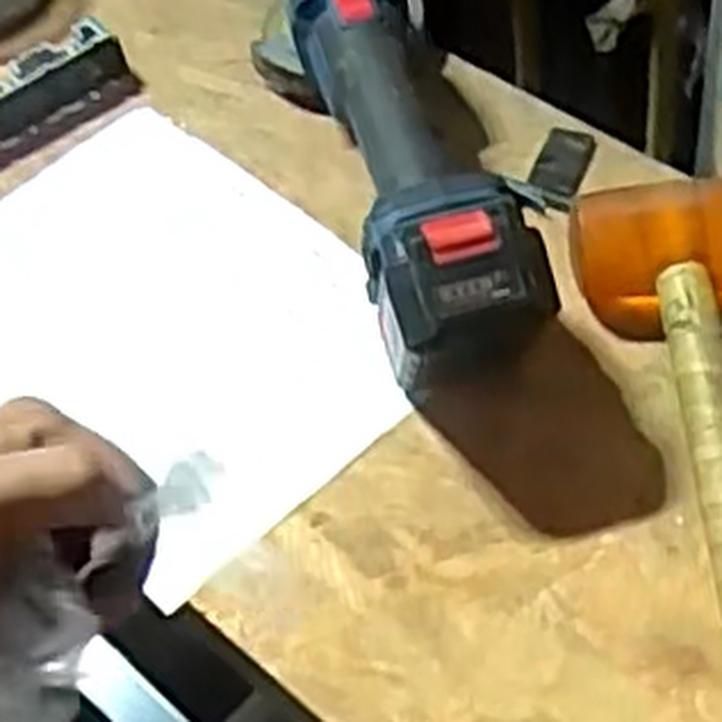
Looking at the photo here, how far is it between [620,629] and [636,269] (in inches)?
7.84

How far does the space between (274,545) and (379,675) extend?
0.290 ft

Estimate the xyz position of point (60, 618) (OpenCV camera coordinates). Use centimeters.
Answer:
(-9.0, 7.7, 41.4)

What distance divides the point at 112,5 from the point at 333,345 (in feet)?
1.151

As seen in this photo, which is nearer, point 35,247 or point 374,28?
point 374,28

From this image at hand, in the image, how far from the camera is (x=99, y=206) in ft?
2.725

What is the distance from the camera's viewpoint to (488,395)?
27.31 inches

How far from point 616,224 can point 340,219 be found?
166 mm

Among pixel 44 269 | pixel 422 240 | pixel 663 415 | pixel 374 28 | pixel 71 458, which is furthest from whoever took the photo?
pixel 44 269

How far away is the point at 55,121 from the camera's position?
0.866m

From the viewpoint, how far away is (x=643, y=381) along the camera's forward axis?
695mm

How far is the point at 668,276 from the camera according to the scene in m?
0.672

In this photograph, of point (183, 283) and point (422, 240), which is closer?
point (422, 240)

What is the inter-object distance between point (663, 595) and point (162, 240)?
1.240 feet

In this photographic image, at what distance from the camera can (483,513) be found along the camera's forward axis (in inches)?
25.71

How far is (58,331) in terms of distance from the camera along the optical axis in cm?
83.0

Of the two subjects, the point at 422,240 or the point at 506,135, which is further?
the point at 506,135

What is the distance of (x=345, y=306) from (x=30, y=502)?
1.295 feet

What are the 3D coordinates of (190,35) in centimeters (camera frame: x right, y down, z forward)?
(-12.1, -23.1, 95.2)

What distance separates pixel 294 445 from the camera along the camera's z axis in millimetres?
816

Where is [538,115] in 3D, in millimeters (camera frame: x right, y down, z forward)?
(110, -152, 818)

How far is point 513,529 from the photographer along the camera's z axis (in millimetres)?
646

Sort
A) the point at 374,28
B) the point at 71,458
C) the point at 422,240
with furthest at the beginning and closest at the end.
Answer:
the point at 374,28 > the point at 422,240 > the point at 71,458
